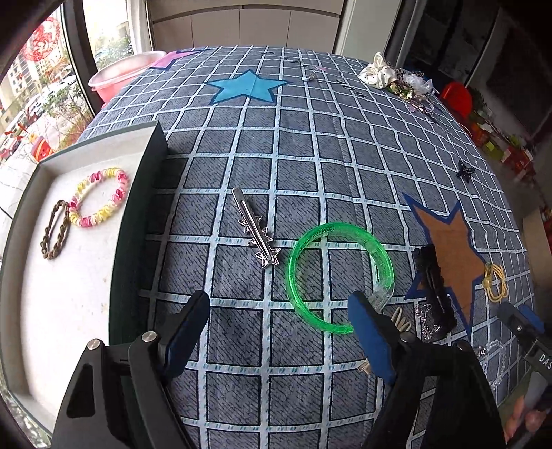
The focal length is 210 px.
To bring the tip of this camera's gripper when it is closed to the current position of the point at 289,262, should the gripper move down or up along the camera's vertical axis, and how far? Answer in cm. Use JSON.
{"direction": "up", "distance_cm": 1.9}

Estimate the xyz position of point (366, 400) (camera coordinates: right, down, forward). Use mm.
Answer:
(60, 112, 104)

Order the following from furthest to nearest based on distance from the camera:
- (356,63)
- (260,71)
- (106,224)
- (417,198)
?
1. (356,63)
2. (260,71)
3. (417,198)
4. (106,224)

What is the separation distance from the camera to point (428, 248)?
149 mm

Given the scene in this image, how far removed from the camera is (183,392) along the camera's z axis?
0.322ft

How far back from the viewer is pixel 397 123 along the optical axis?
250mm

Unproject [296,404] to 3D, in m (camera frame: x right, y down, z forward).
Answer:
(0.011, 0.105, 0.102)

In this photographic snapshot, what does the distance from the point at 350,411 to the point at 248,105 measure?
310 mm

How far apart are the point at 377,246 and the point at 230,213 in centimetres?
11.1

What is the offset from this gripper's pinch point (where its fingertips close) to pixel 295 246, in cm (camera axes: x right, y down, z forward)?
(1.1, -2.9, 0.5)

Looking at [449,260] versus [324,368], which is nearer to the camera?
[324,368]

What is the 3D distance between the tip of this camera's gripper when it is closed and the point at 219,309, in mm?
40

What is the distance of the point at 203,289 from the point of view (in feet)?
0.429

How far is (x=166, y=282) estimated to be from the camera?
0.424 ft

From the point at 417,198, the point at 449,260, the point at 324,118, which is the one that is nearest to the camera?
the point at 449,260

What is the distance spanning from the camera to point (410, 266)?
0.150 meters

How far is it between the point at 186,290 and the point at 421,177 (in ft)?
0.853

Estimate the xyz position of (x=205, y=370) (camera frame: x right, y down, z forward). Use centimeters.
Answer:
(-4.6, 8.3, 10.8)

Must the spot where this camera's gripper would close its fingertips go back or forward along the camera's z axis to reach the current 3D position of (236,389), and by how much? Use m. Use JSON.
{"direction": "back", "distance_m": 0.026}

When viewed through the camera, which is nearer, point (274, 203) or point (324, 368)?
point (324, 368)

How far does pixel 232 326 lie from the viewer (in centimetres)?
12.2

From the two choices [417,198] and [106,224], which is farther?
[417,198]

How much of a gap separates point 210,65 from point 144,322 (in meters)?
0.416

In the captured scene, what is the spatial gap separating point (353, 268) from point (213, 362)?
114 mm

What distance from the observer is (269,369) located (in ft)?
0.367

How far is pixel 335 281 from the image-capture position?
0.140 m

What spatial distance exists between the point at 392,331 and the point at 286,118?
226 millimetres
